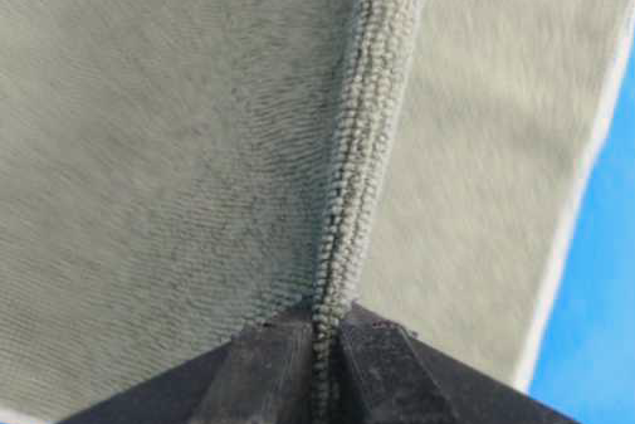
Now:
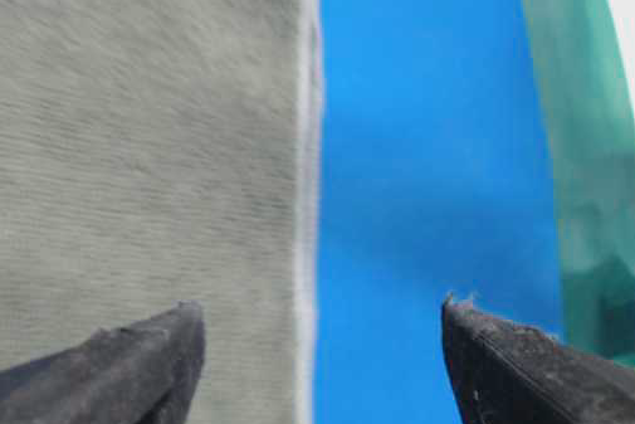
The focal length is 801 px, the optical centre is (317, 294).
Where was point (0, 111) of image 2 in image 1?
out of view
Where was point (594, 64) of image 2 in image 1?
out of view
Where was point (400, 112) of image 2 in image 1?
out of view
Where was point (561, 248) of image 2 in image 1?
out of view
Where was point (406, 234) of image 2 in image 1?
out of view
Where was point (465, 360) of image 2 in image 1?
on the gripper
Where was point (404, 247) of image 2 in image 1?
out of view
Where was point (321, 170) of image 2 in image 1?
out of view
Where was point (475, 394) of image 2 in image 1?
on the gripper
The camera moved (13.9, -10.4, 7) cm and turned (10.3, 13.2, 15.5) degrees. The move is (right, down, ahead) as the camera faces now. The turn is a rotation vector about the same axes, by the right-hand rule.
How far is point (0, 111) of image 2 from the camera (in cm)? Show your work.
Match in image 1: out of view, so can't triangulate
Depth by eye ≈ 25.3 cm
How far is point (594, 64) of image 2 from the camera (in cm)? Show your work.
Match in image 1: out of view, so can't triangulate
Depth by eye ≈ 36.0 cm
